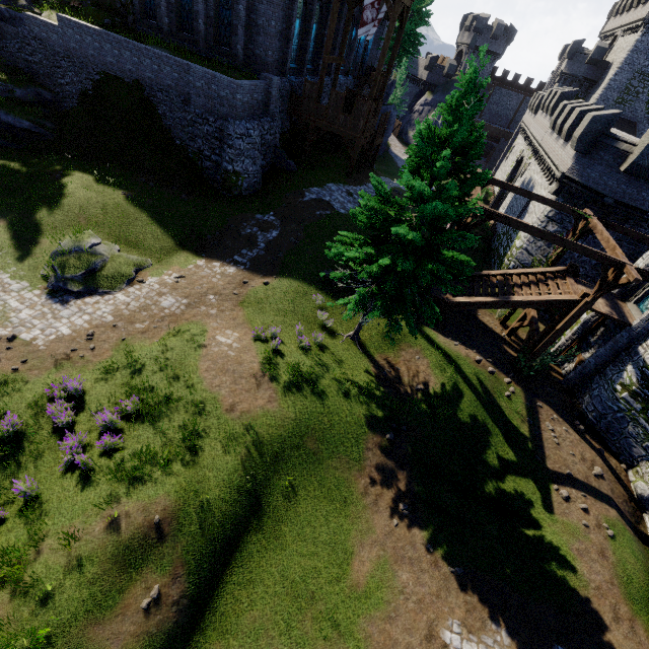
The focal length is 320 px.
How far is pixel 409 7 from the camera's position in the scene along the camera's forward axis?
2116 cm

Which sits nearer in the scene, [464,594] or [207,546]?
[207,546]

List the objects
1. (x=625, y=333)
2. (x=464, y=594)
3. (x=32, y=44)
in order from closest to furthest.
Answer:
1. (x=464, y=594)
2. (x=625, y=333)
3. (x=32, y=44)

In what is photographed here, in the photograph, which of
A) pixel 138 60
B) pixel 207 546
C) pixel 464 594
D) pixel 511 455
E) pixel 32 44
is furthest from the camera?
pixel 32 44

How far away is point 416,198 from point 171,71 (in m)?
19.6

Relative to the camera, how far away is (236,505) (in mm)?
9758

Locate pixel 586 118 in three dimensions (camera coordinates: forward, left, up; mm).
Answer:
(18828, -15210, 11974)

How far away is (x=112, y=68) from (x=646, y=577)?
37.1 m

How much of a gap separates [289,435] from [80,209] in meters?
18.1

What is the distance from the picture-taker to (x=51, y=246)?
16.8m

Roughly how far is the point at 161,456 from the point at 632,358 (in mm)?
19747

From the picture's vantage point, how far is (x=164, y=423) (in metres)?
10.8

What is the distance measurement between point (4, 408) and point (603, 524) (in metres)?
21.3

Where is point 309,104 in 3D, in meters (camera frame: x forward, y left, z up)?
(24.05, 1.09, 16.27)

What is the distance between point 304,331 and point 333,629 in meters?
10.7

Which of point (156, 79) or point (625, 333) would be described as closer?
point (625, 333)

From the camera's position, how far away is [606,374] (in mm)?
15836

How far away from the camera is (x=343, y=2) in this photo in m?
26.8

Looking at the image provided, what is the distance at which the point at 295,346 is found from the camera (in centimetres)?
1495

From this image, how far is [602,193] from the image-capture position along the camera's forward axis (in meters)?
18.7

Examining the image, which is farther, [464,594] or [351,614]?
[464,594]

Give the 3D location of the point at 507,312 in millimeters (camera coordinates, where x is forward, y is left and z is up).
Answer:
(21250, -11986, 764)

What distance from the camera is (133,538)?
812 centimetres
